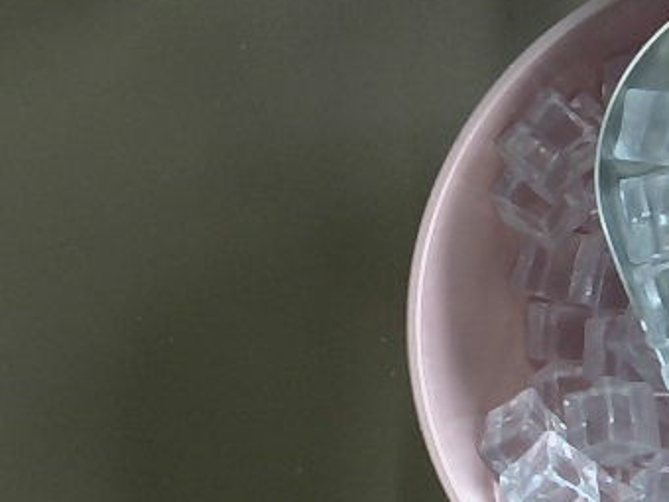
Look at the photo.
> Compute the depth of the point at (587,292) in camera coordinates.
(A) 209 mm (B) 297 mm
(B)
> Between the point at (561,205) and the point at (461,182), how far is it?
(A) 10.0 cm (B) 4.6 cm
(B)
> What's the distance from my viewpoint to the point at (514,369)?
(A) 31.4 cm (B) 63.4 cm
(A)
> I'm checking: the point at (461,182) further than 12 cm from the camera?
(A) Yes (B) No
(A)
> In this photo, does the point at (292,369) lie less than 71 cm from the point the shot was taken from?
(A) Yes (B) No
(A)
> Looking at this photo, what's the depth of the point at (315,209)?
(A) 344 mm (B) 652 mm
(A)
